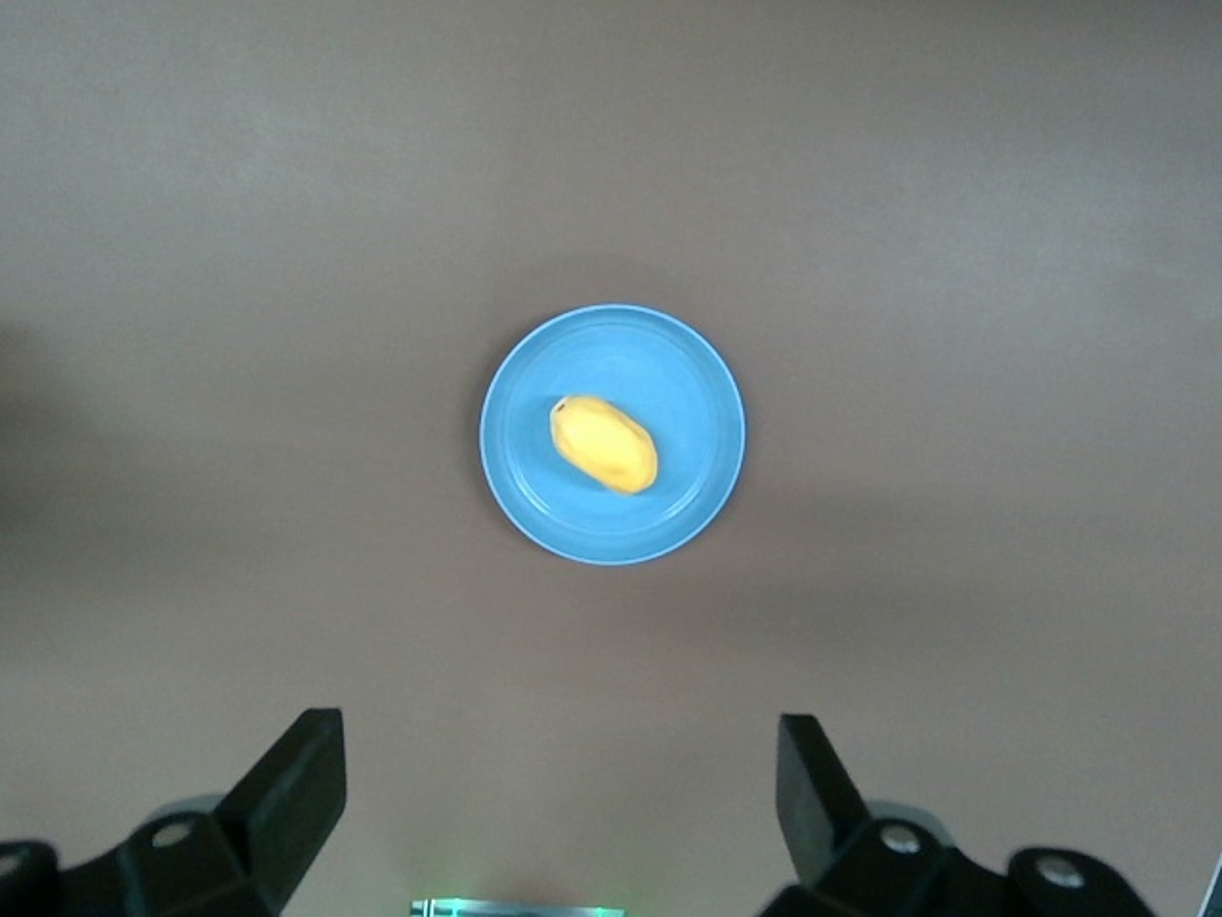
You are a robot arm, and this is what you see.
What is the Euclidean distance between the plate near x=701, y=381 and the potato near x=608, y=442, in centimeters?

About 9.5 cm.

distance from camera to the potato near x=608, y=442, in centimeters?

About 51.6 cm.

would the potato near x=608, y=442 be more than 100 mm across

Nope.

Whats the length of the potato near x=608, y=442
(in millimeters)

About 87 mm.

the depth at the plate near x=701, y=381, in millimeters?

About 559 mm.

